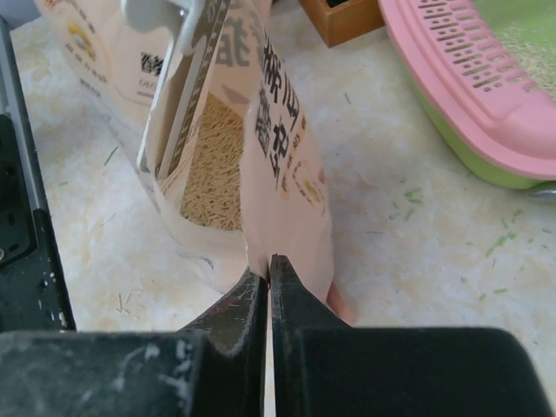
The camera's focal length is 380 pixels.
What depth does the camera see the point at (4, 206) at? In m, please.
Roughly 0.406 m.
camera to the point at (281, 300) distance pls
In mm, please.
Roughly 98 mm.
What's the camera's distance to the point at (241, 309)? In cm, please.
Roughly 9.1 cm.
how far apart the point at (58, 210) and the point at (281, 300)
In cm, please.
Roughly 39.0 cm.
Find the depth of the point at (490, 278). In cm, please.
Roughly 31.0 cm.
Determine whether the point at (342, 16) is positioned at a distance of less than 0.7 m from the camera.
Yep.
